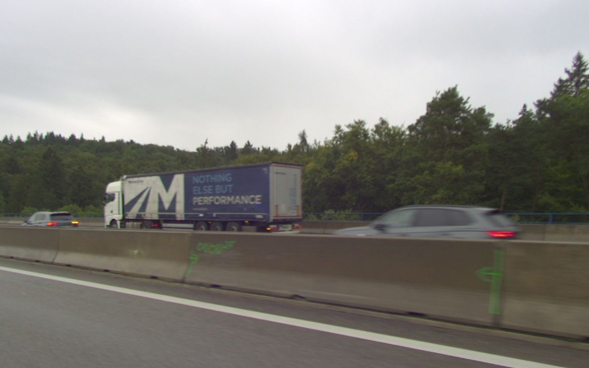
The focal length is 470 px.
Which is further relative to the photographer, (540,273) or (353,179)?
(353,179)

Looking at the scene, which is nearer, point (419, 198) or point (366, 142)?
point (419, 198)

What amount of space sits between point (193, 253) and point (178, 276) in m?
0.57

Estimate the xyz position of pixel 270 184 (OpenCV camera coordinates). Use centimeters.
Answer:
(-124, 3, 2368)

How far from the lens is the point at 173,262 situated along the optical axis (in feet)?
31.6

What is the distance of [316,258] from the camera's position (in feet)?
24.1

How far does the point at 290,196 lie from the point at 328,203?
2.24m

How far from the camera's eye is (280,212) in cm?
2308

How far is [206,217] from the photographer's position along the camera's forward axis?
87.1 feet

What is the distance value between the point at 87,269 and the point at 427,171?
35.1m

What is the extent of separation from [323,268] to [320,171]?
15676 millimetres

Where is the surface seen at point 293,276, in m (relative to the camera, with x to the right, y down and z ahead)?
(-0.02, 1.48, 7.61)

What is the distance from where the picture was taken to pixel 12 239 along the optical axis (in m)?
15.2

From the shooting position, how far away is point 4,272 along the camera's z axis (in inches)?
486

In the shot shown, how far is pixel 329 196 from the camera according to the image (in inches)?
945

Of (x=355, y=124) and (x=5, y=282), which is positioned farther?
(x=355, y=124)

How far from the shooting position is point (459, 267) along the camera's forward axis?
19.5 feet

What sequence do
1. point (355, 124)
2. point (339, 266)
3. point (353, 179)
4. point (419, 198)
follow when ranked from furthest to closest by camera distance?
1. point (355, 124)
2. point (353, 179)
3. point (419, 198)
4. point (339, 266)

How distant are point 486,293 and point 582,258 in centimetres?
108

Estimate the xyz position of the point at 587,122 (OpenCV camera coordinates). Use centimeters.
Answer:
(2221, -449, 3667)

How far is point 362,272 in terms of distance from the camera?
6.79 meters

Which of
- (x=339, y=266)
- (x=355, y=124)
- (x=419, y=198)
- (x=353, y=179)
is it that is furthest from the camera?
(x=355, y=124)

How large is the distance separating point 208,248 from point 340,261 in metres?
3.14
